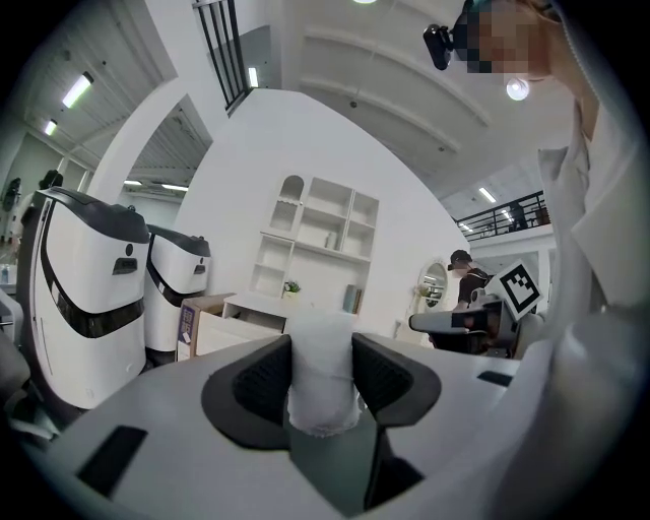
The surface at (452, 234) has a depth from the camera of 1.89 m.
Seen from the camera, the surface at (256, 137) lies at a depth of 1.53 m.
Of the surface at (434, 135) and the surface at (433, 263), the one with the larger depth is the surface at (434, 135).
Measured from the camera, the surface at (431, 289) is 1.68 m away.
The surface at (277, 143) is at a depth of 1.56 m.
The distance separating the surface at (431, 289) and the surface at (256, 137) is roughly 2.91 m.
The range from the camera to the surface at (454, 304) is 1.71 m.
